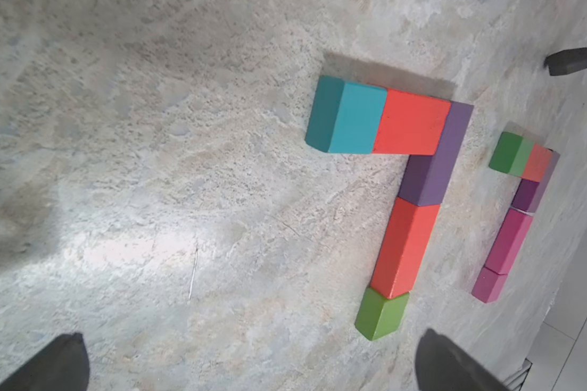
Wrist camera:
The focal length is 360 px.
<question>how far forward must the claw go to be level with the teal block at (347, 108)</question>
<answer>7.6 cm</answer>
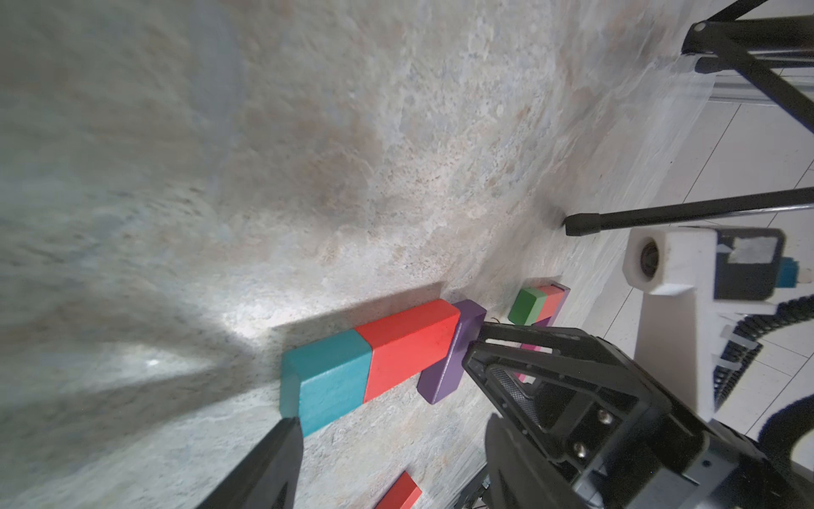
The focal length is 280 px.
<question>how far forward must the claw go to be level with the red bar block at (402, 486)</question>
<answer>6.8 cm</answer>
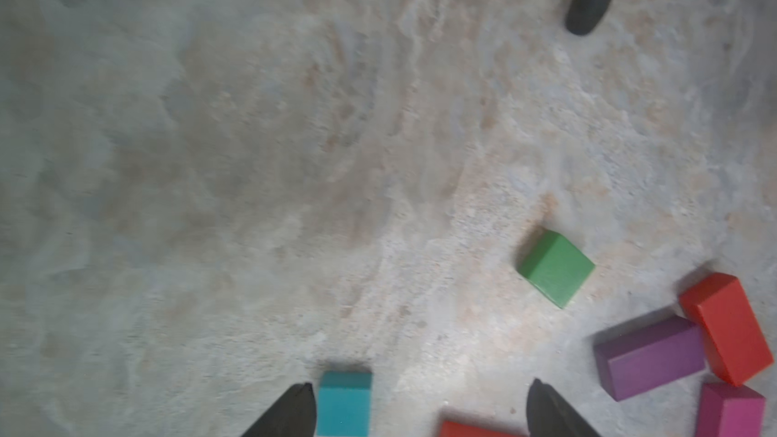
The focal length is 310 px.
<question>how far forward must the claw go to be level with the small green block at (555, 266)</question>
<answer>7.8 cm</answer>
